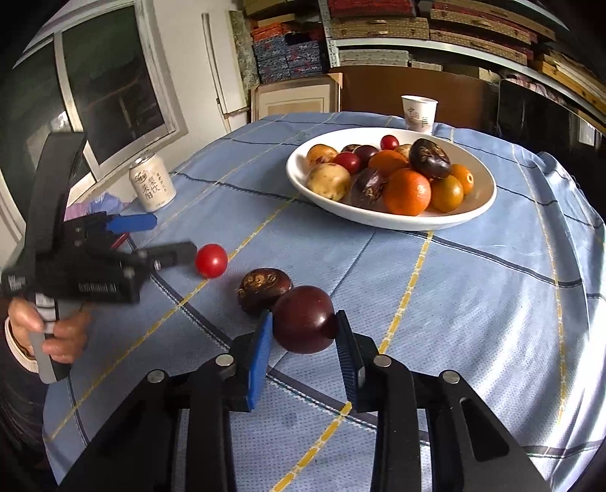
Prompt: Let me know the depth of the spot at <328, 178>. Give it in metres. No need to be exact. Use a full sentence.
Response: The range from the camera to the spot at <328, 178> is 0.21 metres.

Prompt: Compute the depth of the spot at <436, 248> in camera coordinates. Give it in metres. No need to be exact. Use a full sentence.
Response: The camera is separated from the spot at <436, 248> by 0.18 metres.

Prompt: Between the spot at <473, 368> and the spot at <328, 178>, how far is it? Give it in metres. No need to be exact. Use a full sentence.
Response: The straight-line distance between the spot at <328, 178> and the spot at <473, 368> is 0.20 metres.

Prompt: Give me the range from the camera to the spot at <382, 157>. Give it in metres. No need to be exact. Use a full sentence.
Response: From the lens, the spot at <382, 157> is about 0.22 metres away.

